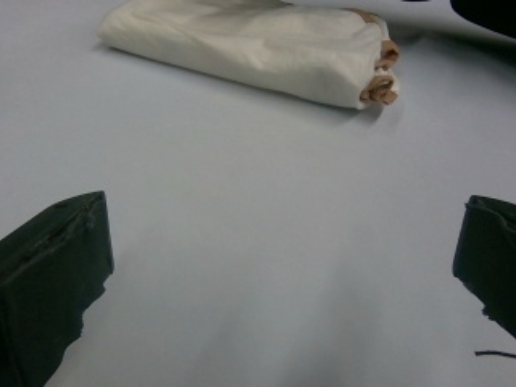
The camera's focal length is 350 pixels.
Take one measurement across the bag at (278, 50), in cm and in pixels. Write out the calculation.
True size ≈ 23.0 cm
Opposite edges: (98, 33), (394, 62)
Size in pixels = √((394 - 98)² + (62 - 33)²) = 297 px
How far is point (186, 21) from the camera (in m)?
0.277
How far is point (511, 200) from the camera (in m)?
0.193
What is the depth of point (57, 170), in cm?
18.5
